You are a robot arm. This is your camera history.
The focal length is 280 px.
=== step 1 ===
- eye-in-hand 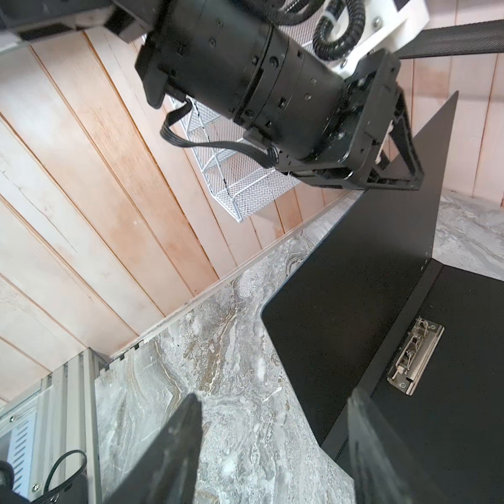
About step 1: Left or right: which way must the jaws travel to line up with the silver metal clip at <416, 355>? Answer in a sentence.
Relative to my fingers, the silver metal clip at <416, 355> is on my right.
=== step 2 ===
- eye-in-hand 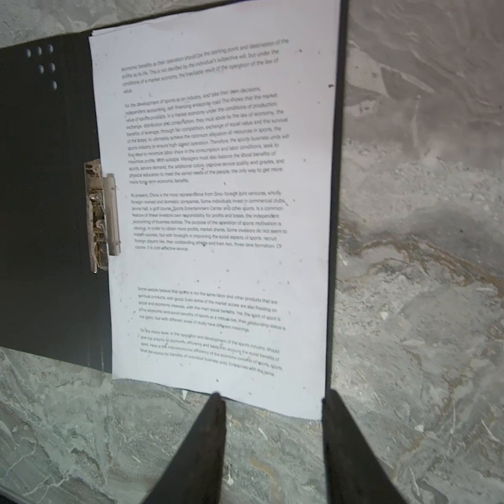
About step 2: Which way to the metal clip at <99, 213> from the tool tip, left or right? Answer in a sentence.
Compared with the jaws, the metal clip at <99, 213> is off to the left.
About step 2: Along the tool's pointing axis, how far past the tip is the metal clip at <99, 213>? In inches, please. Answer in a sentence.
The forward distance from the fingertips along the approach axis to the metal clip at <99, 213> is 7.7 inches.
